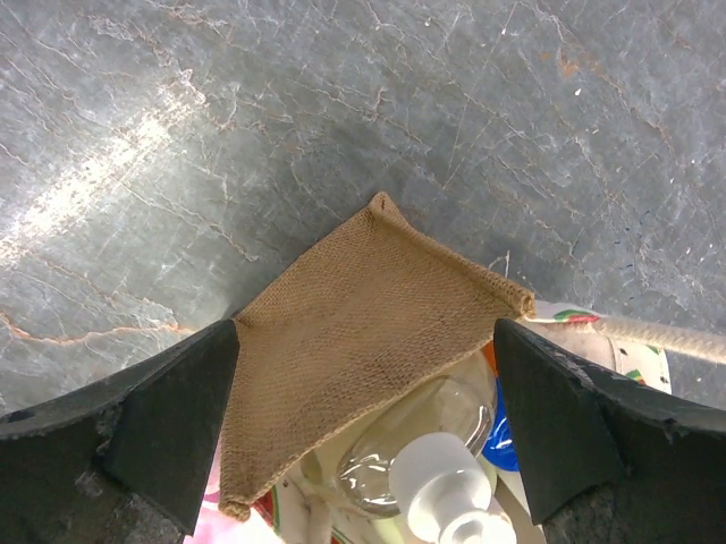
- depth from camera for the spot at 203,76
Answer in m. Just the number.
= 0.242
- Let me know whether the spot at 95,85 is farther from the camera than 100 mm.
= Yep
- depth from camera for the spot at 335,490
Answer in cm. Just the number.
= 16.9
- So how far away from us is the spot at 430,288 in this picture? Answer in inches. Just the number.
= 7.8
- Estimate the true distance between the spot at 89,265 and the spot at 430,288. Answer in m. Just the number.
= 0.196
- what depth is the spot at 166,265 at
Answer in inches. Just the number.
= 10.4
